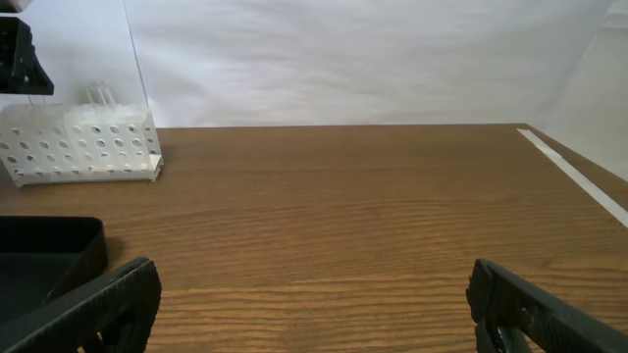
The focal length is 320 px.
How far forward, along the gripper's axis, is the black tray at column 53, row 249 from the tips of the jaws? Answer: About 0.175 m
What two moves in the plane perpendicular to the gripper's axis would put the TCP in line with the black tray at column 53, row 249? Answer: Left: 0.269 m, down: 0.144 m
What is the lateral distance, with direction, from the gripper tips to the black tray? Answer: Left: 0.269 m
